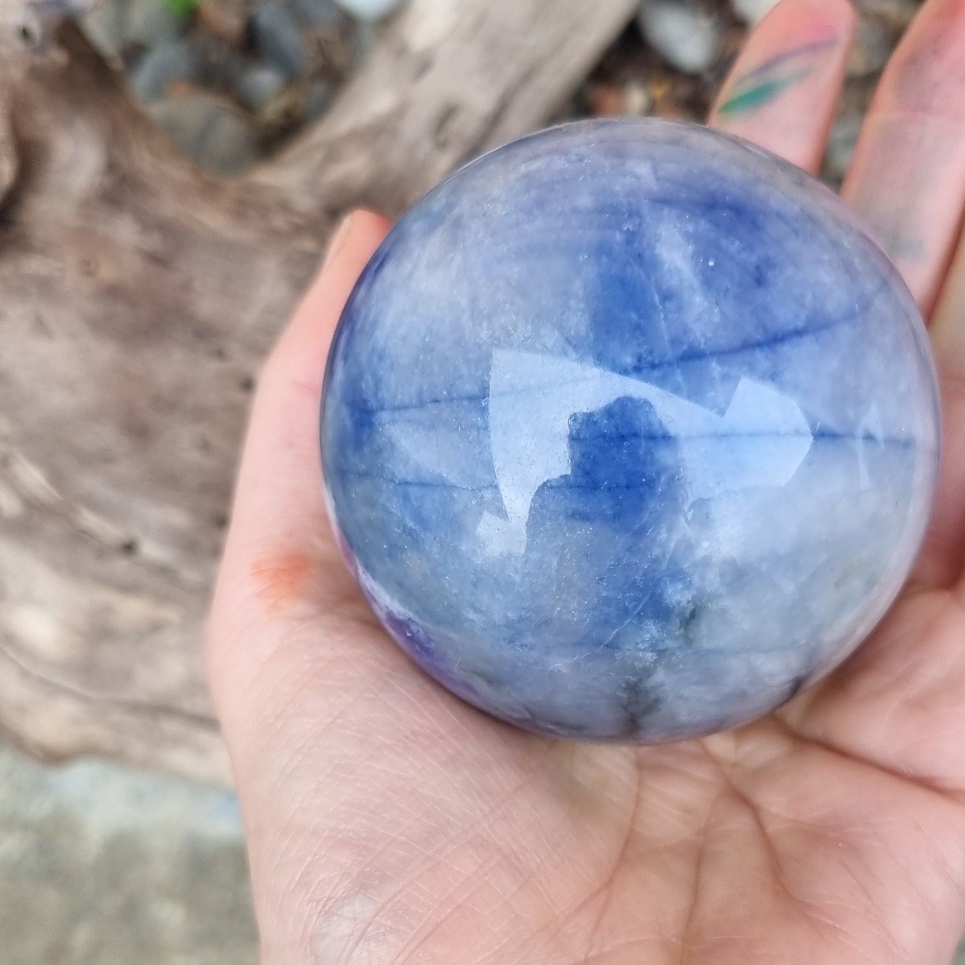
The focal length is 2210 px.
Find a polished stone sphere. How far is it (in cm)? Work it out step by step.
Position in the image: (630, 432)
Edge pixels: (609, 736), (647, 124)
Size in pixels = sqrt((647 - 609)^2 + (736 - 124)^2) = 613 px
Physical size: about 8.0 cm
Distance from the camera = focal length * physical size / size in pixels = 2210 * 8.0 / 613 = 28.8 cm
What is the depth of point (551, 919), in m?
0.314
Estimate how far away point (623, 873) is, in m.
0.325
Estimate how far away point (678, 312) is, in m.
0.283
